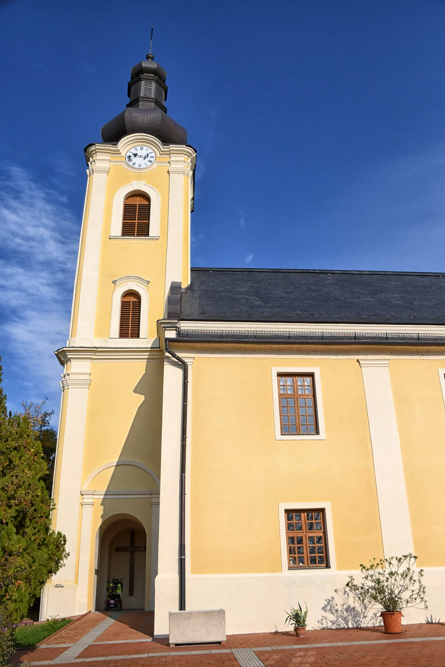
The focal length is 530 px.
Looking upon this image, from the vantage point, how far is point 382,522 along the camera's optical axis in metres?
12.8

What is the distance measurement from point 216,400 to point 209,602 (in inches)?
184

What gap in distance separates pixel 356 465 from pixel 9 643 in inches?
337

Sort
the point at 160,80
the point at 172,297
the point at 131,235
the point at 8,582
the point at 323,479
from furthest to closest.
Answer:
the point at 160,80, the point at 131,235, the point at 172,297, the point at 323,479, the point at 8,582

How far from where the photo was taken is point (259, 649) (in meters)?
10.2

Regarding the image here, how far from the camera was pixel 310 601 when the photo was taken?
474 inches

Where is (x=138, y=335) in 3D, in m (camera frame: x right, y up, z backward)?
(-3.09, -0.06, -19.45)

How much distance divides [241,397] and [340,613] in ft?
18.0

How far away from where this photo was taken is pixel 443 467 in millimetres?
13562

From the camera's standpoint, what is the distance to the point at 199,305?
17219 mm

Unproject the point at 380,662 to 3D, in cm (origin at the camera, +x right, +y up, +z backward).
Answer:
(263, -551, -885)

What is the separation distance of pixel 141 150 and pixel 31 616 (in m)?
18.2

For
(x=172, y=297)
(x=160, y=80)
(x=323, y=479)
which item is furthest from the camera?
(x=160, y=80)

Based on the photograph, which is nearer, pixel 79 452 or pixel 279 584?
pixel 279 584

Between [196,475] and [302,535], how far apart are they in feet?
9.54

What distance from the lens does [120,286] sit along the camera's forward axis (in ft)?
66.1

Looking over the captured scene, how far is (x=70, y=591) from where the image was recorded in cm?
1551

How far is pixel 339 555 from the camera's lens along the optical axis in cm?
1248

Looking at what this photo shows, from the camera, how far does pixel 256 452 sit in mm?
13258

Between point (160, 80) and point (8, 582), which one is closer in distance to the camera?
point (8, 582)

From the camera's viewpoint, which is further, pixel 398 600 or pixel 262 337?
pixel 262 337

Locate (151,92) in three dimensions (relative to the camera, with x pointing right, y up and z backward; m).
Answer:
(-3.57, 12.17, -26.69)

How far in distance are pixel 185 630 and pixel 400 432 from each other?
281 inches
